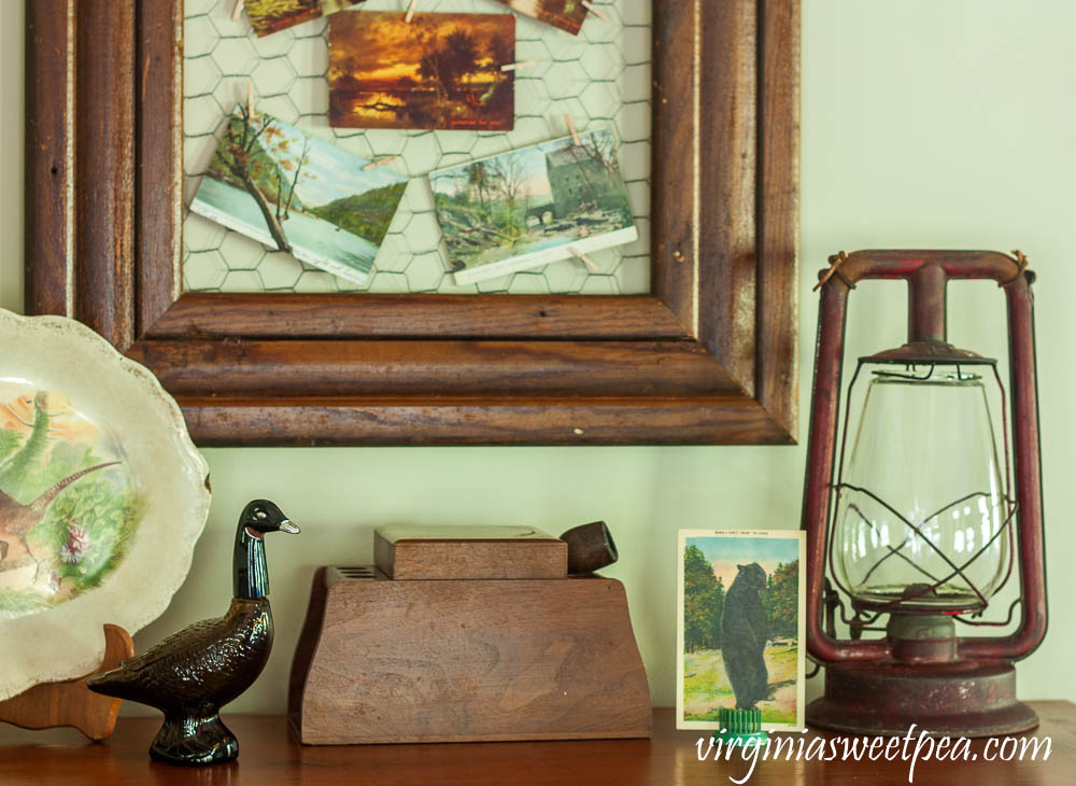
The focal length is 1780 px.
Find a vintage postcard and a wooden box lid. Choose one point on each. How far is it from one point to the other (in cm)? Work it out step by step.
Vintage postcard: pixel (298, 195), depth: about 132.8 cm
Wooden box lid: pixel (468, 552), depth: about 122.4 cm
Gap across the image: about 28.9 cm
Depth gap = 132.8 - 122.4 = 10.4 cm
Total distance = sqrt(gap across the image^2 + depth gap^2) = sqrt(28.9^2 + 10.4^2) = 30.7 cm
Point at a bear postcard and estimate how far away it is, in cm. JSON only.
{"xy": [740, 627], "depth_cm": 125.7}
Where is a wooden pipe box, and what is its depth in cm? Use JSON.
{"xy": [466, 650], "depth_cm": 121.6}
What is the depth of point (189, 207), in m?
1.32
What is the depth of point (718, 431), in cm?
134.7
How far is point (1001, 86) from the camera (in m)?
1.40
